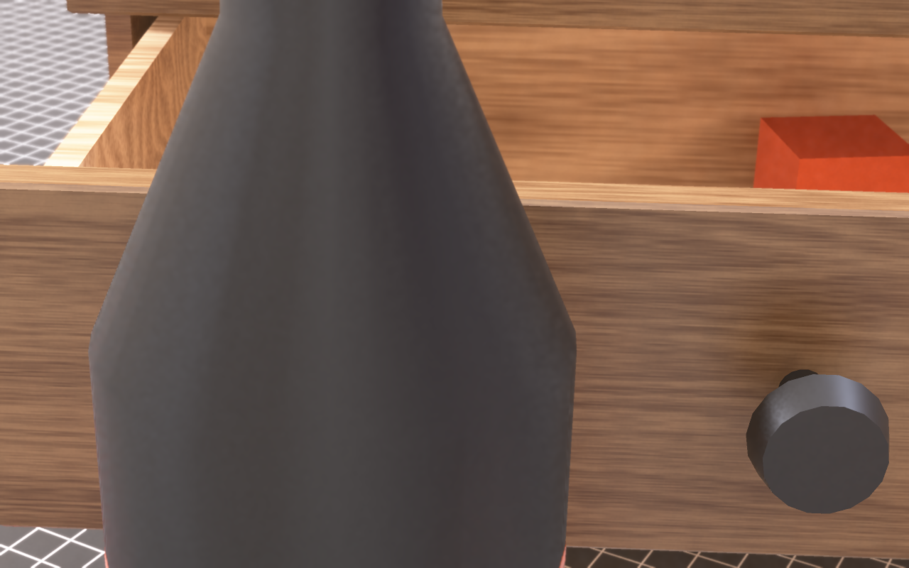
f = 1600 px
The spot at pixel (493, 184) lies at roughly 23.2 cm from the camera.
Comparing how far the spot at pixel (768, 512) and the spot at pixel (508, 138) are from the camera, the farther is the spot at pixel (508, 138).
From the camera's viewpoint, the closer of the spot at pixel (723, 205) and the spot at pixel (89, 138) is the spot at pixel (723, 205).
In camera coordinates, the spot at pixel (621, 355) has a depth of 32.9 cm.
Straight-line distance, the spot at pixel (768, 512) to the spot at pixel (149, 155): 20.1 cm.
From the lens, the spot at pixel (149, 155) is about 44.5 cm away.
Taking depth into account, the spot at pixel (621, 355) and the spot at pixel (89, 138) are 14.5 cm apart.
